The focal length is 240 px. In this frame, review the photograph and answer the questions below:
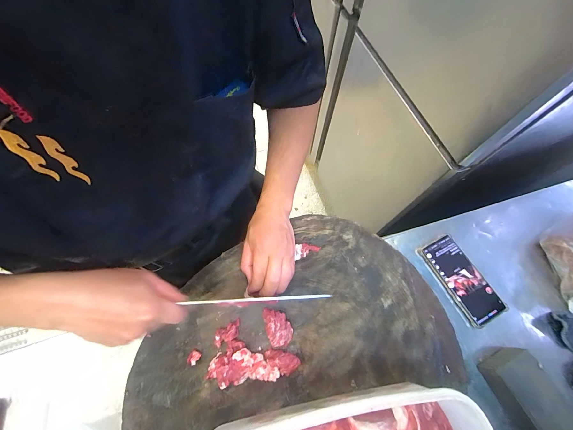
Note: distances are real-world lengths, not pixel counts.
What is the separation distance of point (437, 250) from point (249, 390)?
0.427 m

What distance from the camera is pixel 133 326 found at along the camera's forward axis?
252 millimetres

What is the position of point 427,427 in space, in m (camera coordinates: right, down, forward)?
(0.169, 0.254, 0.291)

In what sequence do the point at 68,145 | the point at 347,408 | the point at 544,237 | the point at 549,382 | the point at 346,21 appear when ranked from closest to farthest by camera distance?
the point at 68,145 → the point at 347,408 → the point at 549,382 → the point at 544,237 → the point at 346,21

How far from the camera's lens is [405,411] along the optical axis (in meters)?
0.276

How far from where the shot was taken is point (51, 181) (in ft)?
0.617

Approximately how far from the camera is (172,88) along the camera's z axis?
20.5cm

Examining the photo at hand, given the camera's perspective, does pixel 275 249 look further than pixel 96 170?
Yes

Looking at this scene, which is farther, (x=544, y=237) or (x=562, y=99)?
(x=544, y=237)

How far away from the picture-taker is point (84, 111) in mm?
180

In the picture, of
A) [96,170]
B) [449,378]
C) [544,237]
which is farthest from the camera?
[544,237]

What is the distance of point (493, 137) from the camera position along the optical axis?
0.435 m

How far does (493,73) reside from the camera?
1.459 ft

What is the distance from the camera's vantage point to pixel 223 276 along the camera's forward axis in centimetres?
38.5

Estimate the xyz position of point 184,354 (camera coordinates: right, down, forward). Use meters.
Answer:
(-0.145, 0.197, 0.344)

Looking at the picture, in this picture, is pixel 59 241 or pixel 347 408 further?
pixel 347 408

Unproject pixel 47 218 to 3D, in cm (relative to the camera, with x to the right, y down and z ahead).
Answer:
(-19.9, 0.3, 20.3)

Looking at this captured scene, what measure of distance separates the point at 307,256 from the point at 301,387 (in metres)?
0.183

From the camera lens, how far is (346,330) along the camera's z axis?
362 mm

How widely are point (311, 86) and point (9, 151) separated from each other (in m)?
0.313

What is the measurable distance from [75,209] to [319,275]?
31.6cm

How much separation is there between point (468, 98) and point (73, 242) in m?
0.662

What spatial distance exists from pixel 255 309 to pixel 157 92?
0.306 m
